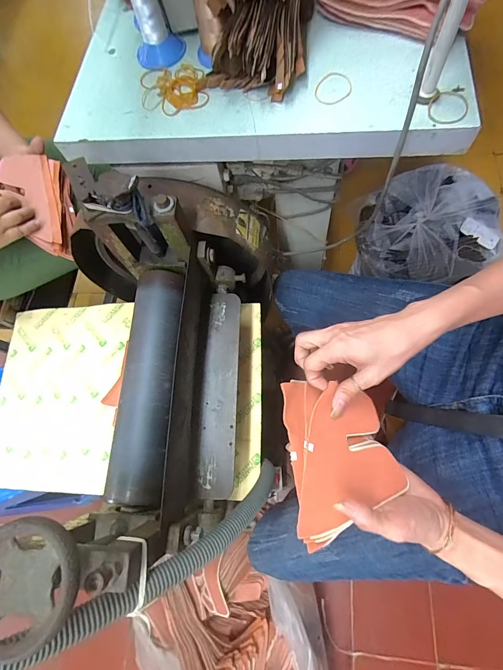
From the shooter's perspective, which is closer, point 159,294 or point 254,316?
point 159,294

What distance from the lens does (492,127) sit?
1.319 m

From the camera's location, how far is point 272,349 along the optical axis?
36.58 inches

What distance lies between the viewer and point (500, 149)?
1.263 meters

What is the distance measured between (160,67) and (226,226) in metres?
0.242

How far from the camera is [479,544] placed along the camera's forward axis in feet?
0.944

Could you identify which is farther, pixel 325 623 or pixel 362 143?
pixel 325 623

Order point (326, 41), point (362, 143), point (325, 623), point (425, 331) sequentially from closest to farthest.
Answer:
1. point (425, 331)
2. point (362, 143)
3. point (326, 41)
4. point (325, 623)

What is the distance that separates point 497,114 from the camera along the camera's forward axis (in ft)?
4.441

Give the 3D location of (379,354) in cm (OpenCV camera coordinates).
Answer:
(12.8, 1.9, 32.2)

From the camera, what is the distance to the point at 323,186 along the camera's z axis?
59.1cm

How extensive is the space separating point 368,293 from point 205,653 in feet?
2.693

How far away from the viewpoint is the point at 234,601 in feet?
2.408

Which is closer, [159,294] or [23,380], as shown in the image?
[159,294]

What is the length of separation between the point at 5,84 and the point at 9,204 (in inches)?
65.20

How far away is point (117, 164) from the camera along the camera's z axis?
45.6 centimetres

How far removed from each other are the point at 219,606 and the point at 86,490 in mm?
437

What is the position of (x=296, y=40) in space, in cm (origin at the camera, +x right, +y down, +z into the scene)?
(5.3, -34.9, 38.3)

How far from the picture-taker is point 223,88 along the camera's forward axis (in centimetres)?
41.9

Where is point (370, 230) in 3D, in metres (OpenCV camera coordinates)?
(0.345, -0.304, 0.934)

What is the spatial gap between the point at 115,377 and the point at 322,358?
0.408 meters

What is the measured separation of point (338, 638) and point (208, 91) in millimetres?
1202

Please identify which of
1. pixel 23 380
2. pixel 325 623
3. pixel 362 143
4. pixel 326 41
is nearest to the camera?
pixel 362 143
